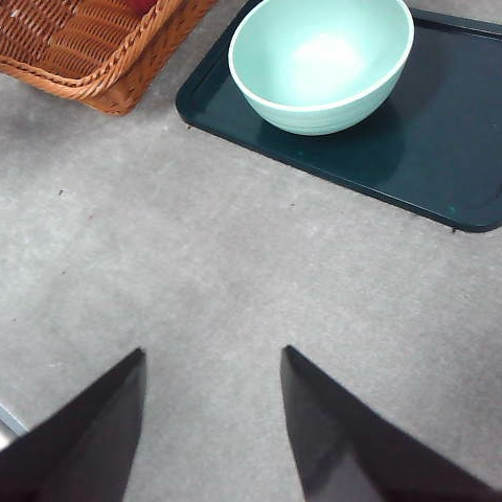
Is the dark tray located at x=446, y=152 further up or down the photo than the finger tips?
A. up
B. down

A.

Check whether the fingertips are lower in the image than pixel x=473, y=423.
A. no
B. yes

A.

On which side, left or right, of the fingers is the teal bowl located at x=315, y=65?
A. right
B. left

A.

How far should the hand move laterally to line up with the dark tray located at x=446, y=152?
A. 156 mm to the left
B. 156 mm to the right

B.

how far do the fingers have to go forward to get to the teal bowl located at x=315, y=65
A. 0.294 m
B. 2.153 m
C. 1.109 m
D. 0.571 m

A.

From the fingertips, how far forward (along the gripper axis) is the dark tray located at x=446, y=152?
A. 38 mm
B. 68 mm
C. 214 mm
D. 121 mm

C.

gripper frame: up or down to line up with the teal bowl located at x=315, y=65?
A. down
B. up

B.

